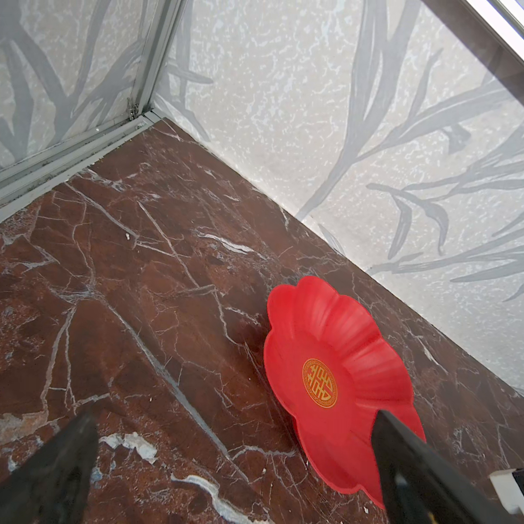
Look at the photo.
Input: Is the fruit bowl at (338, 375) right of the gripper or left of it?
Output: right
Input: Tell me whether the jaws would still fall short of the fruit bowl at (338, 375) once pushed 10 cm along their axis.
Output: yes
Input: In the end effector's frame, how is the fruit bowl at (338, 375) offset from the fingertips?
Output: right by 15.2 cm / down by 23.5 cm / forward by 24.2 cm
